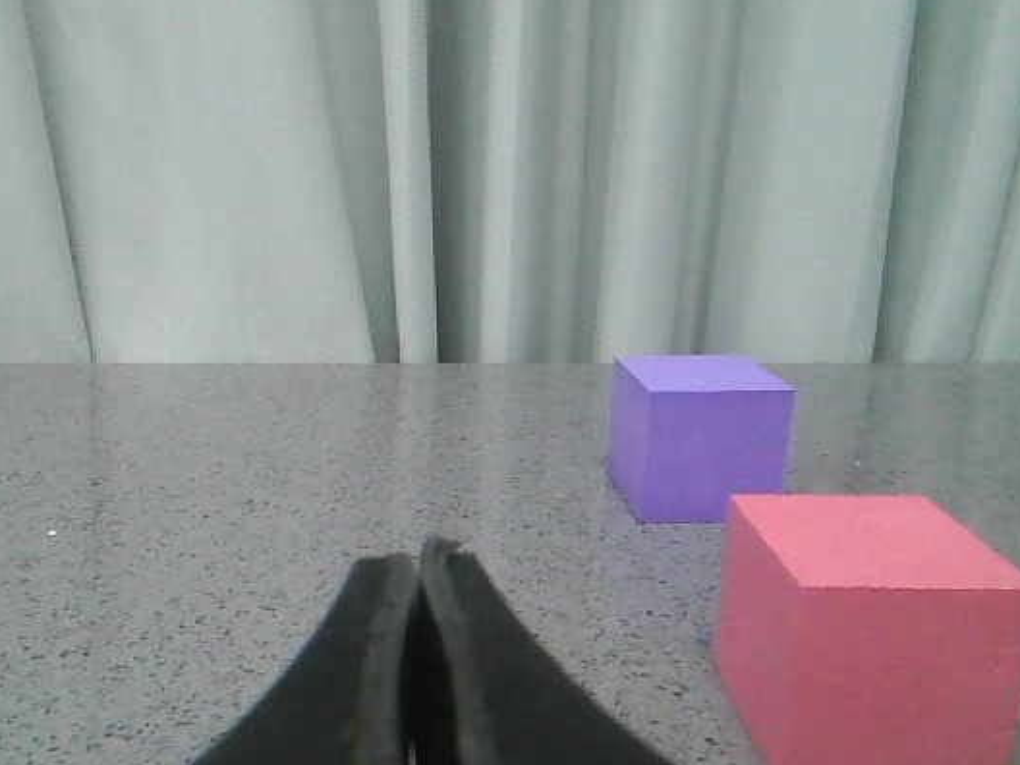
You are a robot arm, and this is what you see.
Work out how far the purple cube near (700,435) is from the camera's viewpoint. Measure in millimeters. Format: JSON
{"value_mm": 400}
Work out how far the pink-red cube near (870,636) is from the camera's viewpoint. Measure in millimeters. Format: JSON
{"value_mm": 240}
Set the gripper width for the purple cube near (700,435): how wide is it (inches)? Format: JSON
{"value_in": 3.1}
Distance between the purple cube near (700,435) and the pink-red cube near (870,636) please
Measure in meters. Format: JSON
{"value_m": 0.166}
